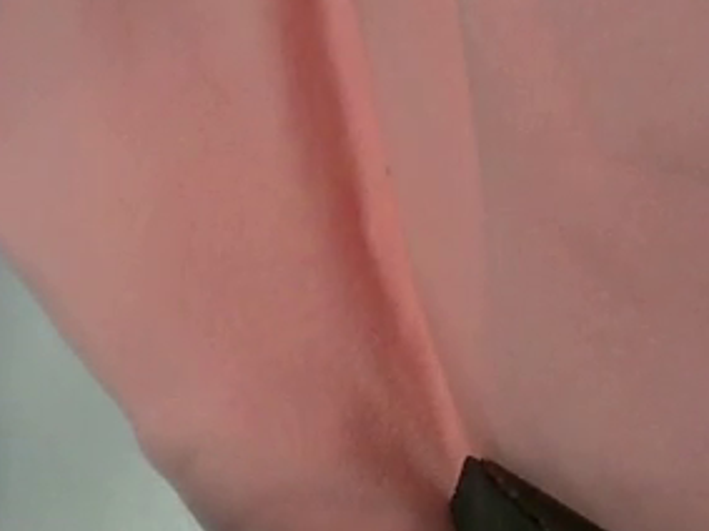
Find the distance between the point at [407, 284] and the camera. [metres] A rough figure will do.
0.17 metres.
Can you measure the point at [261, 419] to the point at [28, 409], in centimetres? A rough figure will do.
22 centimetres.
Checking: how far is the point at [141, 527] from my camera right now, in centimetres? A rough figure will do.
27 centimetres.
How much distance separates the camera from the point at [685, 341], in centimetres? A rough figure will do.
12 centimetres.
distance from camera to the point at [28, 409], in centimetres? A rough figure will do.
36 centimetres.
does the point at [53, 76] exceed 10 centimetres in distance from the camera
Yes.
